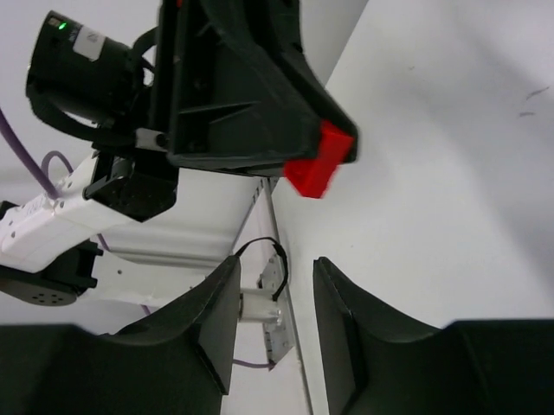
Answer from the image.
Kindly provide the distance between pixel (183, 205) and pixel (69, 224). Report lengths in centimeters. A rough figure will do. 59 centimeters
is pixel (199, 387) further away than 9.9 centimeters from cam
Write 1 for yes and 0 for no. 0
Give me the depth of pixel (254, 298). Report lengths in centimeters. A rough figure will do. 63 centimeters
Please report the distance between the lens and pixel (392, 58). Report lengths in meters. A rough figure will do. 0.45 meters
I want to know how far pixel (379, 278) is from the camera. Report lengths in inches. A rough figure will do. 16 inches
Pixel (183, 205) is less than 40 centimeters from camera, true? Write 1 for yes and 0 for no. 0
